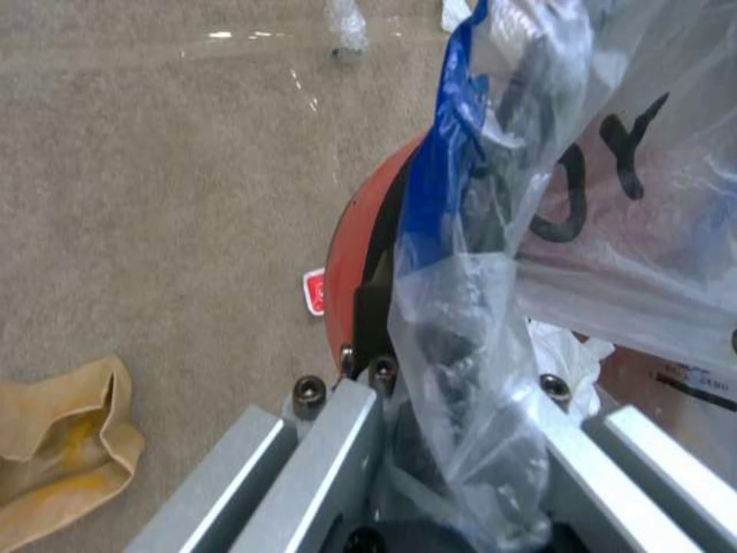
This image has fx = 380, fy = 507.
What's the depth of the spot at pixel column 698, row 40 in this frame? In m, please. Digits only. 0.090
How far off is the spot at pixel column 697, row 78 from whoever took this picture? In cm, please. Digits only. 9.4
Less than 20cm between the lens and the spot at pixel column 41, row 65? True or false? False
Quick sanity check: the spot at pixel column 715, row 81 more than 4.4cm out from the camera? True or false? True
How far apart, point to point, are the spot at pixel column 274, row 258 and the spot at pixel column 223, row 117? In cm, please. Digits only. 16.6
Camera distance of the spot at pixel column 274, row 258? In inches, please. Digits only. 19.5
